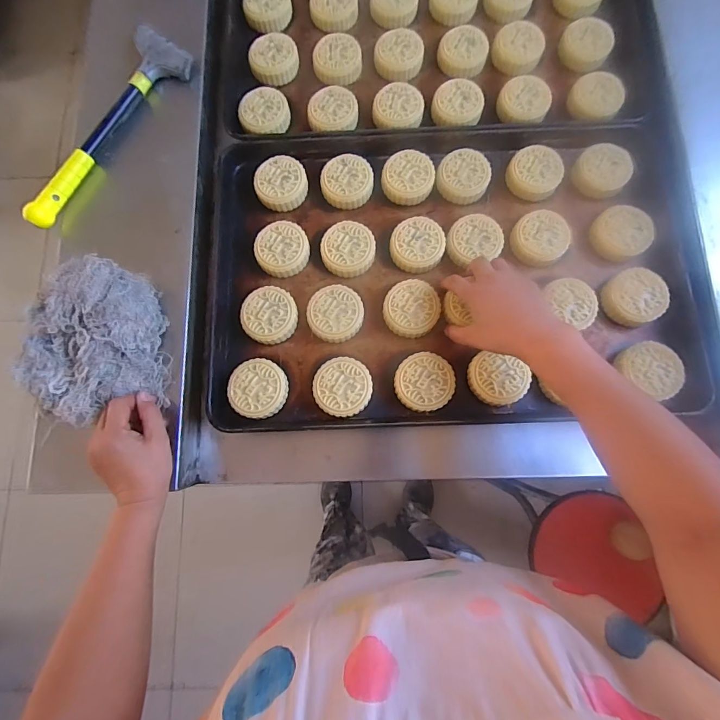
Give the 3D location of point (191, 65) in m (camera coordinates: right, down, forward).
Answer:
(-0.236, -0.414, 0.546)

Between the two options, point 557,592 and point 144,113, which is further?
point 144,113

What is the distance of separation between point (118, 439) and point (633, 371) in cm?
57.7

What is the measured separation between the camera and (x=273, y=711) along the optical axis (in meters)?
0.221

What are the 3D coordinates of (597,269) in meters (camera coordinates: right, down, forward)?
(0.307, -0.118, 0.502)

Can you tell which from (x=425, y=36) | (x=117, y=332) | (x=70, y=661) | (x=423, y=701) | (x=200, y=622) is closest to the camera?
(x=423, y=701)

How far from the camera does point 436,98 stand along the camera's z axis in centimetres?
54.9

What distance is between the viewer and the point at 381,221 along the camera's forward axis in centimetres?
54.2

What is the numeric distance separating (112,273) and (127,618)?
1.142 feet

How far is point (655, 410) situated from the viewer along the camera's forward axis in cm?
32.6

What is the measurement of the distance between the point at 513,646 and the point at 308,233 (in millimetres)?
488

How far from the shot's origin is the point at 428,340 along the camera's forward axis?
0.503 m

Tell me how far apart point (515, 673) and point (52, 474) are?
1.688ft

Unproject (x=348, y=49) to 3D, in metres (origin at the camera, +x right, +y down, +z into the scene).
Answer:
(-0.016, -0.452, 0.566)

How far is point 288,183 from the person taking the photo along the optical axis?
0.528 metres

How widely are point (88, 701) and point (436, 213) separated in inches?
23.57

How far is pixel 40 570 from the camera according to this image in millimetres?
1378

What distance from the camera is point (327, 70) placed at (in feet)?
1.846

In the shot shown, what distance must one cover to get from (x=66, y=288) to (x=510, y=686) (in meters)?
0.524

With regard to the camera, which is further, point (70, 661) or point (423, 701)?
point (70, 661)

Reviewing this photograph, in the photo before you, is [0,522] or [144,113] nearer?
[144,113]

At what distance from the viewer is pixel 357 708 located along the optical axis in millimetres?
215

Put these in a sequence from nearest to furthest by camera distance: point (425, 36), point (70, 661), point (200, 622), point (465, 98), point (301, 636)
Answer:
point (301, 636) < point (70, 661) < point (465, 98) < point (425, 36) < point (200, 622)
